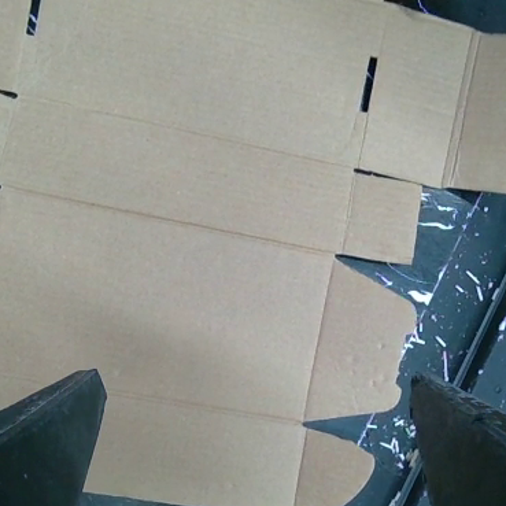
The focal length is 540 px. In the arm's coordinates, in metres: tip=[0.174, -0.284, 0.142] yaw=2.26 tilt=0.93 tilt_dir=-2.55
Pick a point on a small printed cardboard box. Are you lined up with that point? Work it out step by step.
Small printed cardboard box: at (189, 148)
Going straight down, the gripper lands at: (223, 365)
Error right in the image: about -0.019 m
Error up in the image: about 0.112 m
Image right, in the arm's axes = (cos(yaw), sin(yaw)) = (cos(2.26), sin(2.26)) = (-0.636, 0.772)
Image up, in the arm's axes = (-sin(yaw), cos(yaw)) = (-0.772, -0.636)
Move = error right * image right + error up * image up = -0.019 * (-0.636, 0.772) + 0.112 * (-0.772, -0.636) = (-0.074, -0.086) m
Goal = tip + move = (0.174, -0.284) + (-0.074, -0.086) = (0.100, -0.370) m
Distance to move = sqrt((-0.074)^2 + (-0.086)^2) = 0.113 m
Lined up (within 0.02 m)? 0.113 >= 0.02, so no
